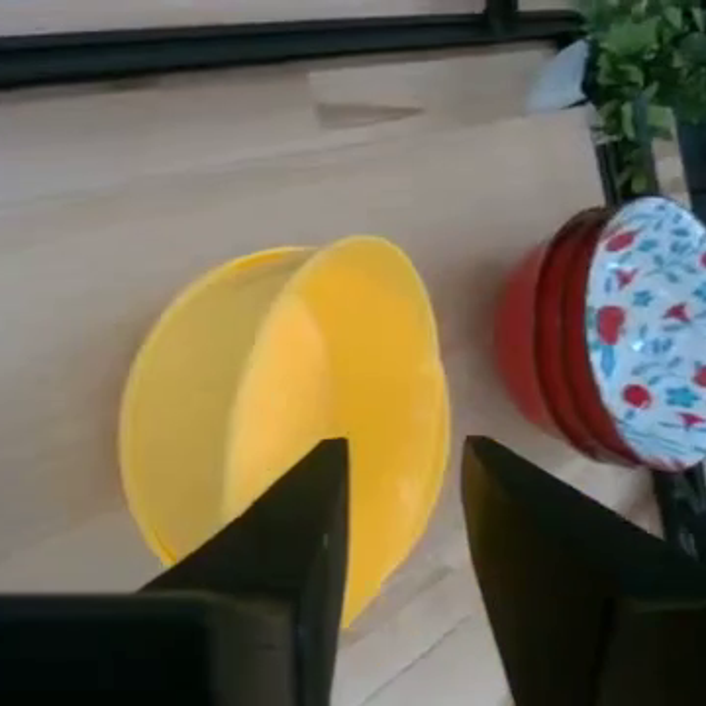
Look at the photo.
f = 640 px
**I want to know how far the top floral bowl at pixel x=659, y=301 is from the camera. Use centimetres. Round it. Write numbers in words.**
Thirty-two centimetres

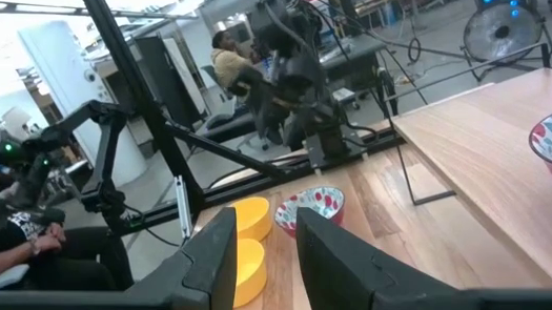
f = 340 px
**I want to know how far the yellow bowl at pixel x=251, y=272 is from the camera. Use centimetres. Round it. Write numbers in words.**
Forty-nine centimetres

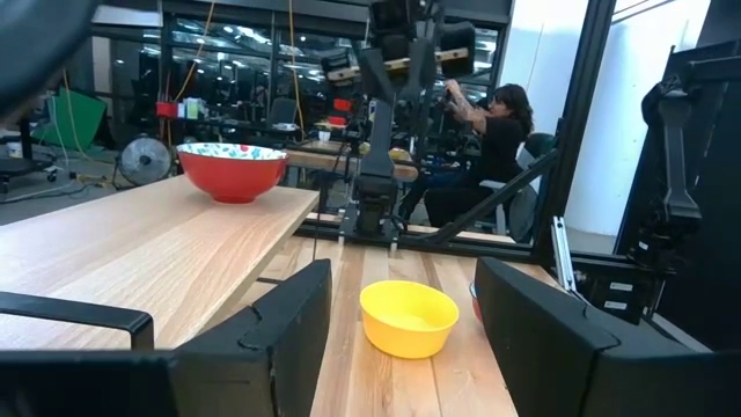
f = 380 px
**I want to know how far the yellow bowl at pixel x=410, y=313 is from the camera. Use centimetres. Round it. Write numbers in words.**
Fifty centimetres

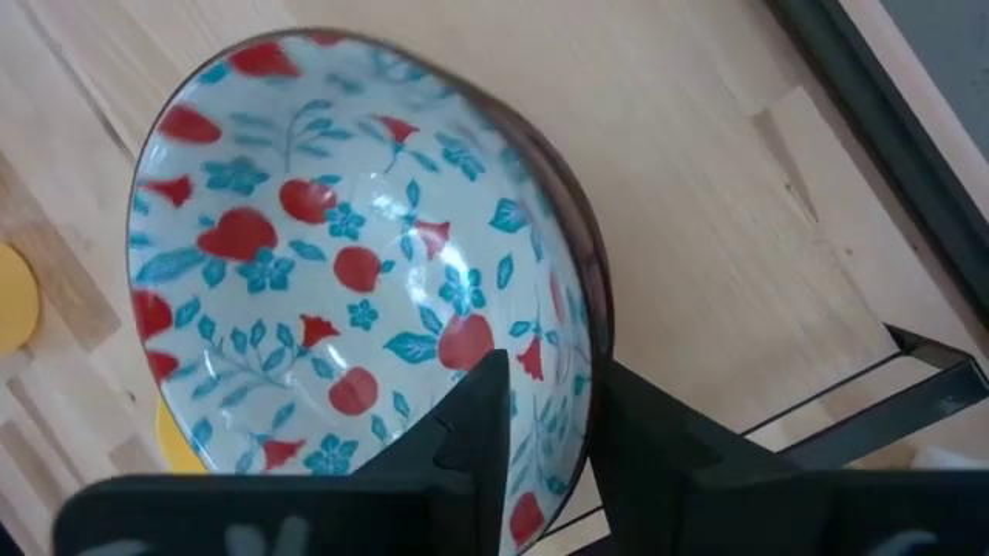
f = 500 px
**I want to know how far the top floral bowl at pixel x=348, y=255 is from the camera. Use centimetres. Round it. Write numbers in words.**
Fourteen centimetres

